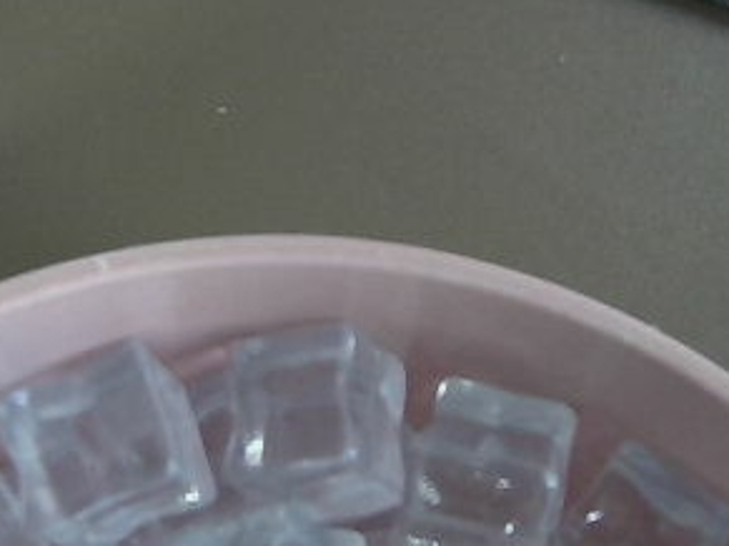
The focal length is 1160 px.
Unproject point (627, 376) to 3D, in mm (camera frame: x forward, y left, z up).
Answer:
(156, -35, -14)

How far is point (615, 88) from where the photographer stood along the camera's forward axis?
257 millimetres

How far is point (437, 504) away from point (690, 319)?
101 mm

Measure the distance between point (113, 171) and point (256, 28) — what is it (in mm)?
44

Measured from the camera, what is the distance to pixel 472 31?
0.255 metres

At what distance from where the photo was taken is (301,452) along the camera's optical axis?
0.556ft

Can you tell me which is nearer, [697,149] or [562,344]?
[562,344]

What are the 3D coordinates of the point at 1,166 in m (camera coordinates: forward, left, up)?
(0.240, 0.076, 0.022)

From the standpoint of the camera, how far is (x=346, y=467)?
0.551 feet

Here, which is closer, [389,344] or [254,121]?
[389,344]

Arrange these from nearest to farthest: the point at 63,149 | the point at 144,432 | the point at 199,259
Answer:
the point at 199,259 < the point at 144,432 < the point at 63,149

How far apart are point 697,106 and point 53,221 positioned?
14.3cm

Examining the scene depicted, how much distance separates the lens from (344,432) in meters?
0.168

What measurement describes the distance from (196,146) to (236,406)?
89mm

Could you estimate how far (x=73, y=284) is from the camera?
14.0 centimetres

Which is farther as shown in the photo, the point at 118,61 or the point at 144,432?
the point at 118,61

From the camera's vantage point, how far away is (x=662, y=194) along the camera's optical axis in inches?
10.03

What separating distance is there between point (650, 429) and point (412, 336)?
0.119ft

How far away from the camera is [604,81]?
257 mm

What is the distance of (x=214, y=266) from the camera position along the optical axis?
0.470 feet

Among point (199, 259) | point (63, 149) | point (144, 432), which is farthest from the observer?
point (63, 149)

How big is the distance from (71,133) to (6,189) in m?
0.018

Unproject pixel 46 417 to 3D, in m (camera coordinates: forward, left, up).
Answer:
(0.170, 0.047, -0.021)
